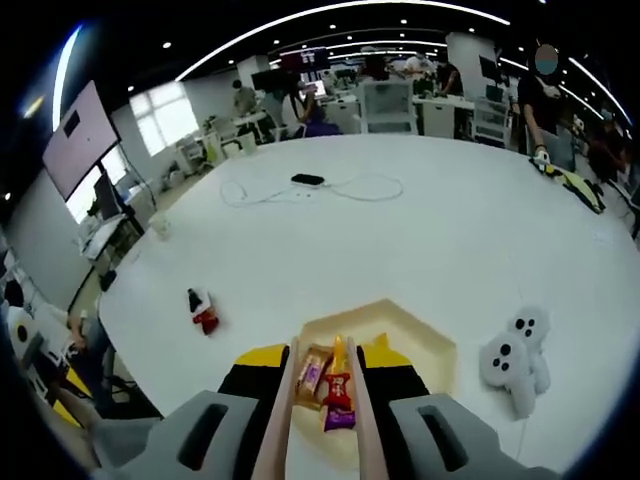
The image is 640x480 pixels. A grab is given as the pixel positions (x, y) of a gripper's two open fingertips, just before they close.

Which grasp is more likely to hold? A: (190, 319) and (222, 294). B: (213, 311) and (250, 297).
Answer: A

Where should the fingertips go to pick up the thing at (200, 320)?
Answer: [[194, 330], [209, 291]]

